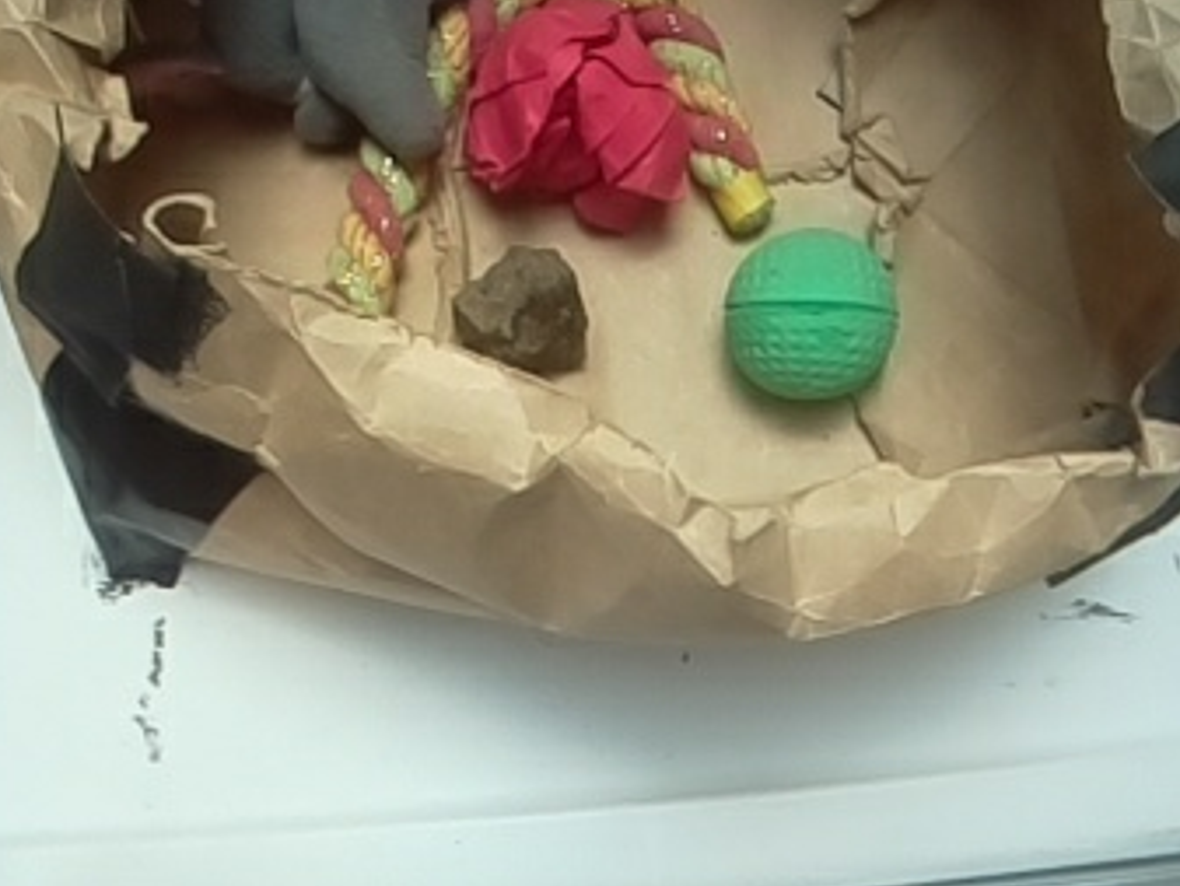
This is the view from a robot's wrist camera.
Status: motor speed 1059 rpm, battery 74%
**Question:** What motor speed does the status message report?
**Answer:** 1059 rpm

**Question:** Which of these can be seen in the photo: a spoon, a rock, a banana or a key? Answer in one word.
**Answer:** Rock

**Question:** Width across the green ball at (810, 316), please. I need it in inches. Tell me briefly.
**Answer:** Just about 1.5 inches.

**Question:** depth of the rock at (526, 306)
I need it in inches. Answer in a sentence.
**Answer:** Its depth is about 10.4 inches.

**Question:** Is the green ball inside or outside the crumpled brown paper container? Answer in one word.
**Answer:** Inside

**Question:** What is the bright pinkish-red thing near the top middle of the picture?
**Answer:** A flower-like folded object

